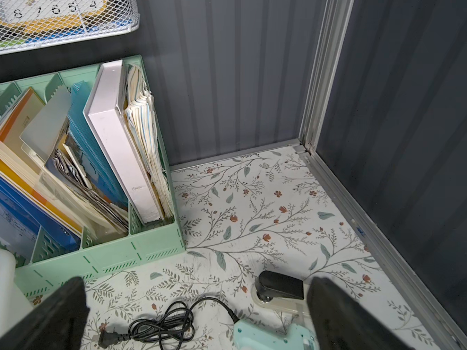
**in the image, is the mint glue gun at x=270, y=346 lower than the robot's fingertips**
Yes.

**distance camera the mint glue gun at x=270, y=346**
Approx. 0.322 m.

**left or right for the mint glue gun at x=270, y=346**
Right.

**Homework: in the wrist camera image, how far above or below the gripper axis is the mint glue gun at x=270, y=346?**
0.275 m down.

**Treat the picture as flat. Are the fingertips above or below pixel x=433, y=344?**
Above.

